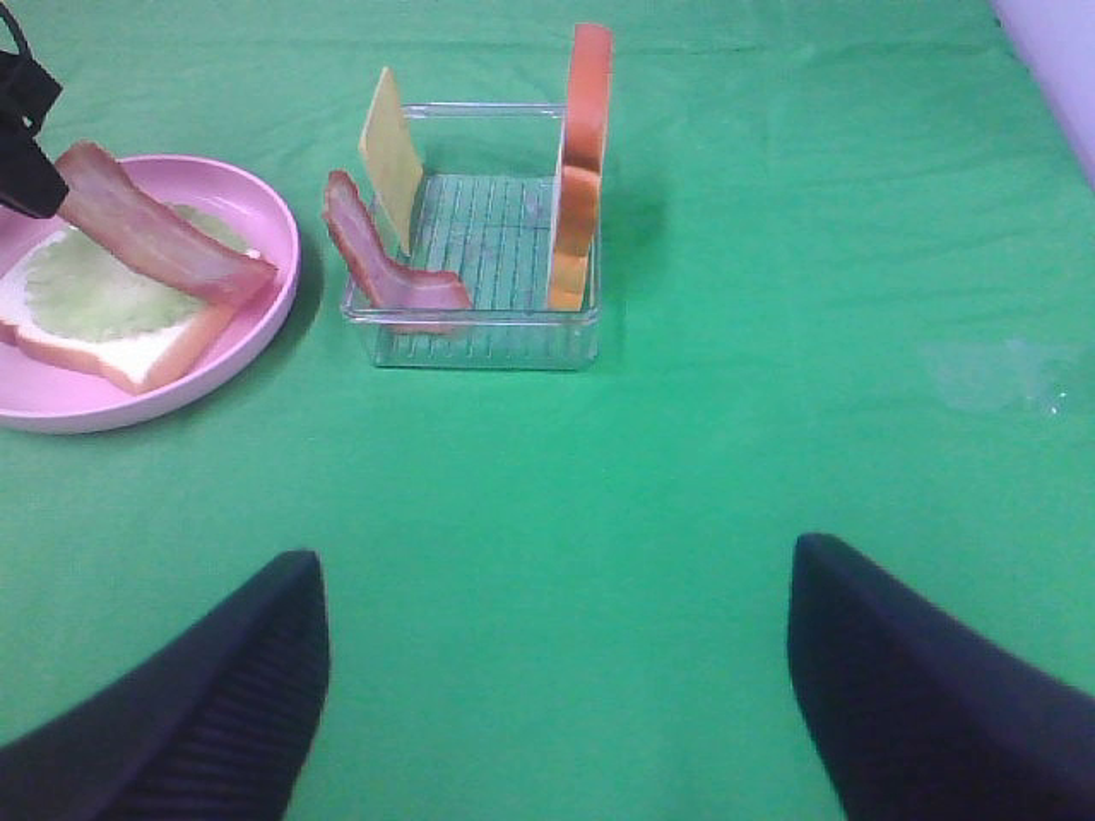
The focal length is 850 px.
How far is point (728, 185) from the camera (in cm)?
57.4
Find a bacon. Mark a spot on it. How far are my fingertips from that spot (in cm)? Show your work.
Where the fingertips would meet: at (548, 602), depth ≈ 12.0 cm
Bacon: at (134, 226), depth ≈ 45.6 cm
Ahead = object depth - fingertip depth = 45.6 - 12.0 = 33.6 cm
Right of the fingertips ≈ -21.9 cm
Down from the fingertips ≈ -11.3 cm
Total distance = √(ahead² + right² + down²) = √(33.6² + (-21.9)² + (-11.3)²) = 41.7 cm
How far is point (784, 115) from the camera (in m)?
0.626
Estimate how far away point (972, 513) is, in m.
0.407
